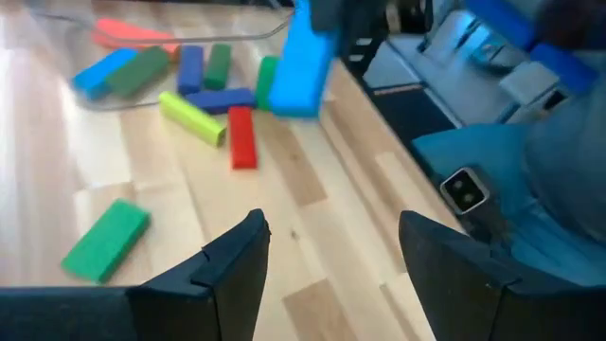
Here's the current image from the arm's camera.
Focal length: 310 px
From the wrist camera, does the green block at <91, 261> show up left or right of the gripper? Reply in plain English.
Left for the green block at <91, 261>.
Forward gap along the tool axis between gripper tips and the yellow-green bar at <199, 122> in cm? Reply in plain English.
21 cm or so.
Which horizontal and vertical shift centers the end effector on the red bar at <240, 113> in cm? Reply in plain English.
Correction is 8 cm left and 0 cm up.
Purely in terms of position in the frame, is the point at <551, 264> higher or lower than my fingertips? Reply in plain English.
In the frame, the point at <551, 264> appears lower than the fingertips.
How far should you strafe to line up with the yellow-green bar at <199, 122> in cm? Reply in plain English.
Approximately 12 cm left.
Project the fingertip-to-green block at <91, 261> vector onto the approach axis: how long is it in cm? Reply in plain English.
8 cm in the pointing direction.
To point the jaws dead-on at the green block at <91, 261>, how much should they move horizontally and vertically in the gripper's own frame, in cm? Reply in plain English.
The gripper should go 16 cm left and 8 cm down.
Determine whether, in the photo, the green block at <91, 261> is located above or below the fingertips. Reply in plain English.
In the photo, the green block at <91, 261> is below the fingertips.
